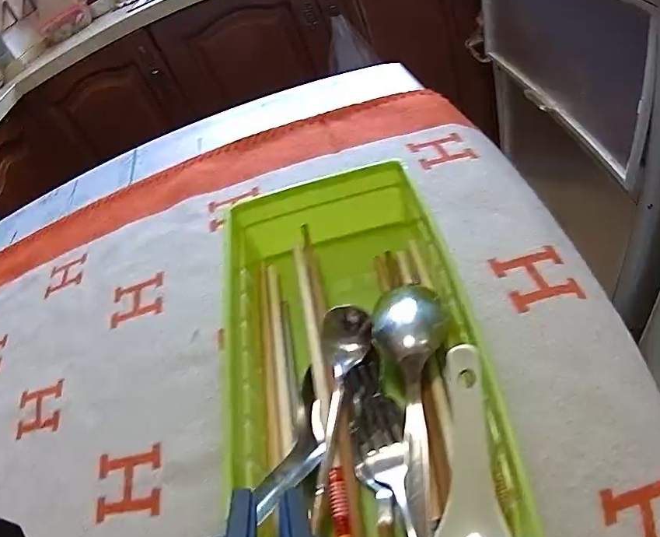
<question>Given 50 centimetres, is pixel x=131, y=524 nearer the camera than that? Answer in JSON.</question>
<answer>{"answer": true}</answer>
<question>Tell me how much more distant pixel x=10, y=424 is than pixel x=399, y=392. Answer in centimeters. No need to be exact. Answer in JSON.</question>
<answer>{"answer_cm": 6}</answer>
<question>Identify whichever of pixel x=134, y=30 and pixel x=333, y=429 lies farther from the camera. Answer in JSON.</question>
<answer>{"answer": "pixel x=134, y=30"}</answer>
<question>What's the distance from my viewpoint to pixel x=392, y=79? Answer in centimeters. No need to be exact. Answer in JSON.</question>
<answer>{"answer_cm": 50}</answer>
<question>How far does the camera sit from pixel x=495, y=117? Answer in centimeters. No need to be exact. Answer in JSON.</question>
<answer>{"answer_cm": 119}</answer>
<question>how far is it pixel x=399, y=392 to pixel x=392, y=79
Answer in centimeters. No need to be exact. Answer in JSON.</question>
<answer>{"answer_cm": 39}</answer>
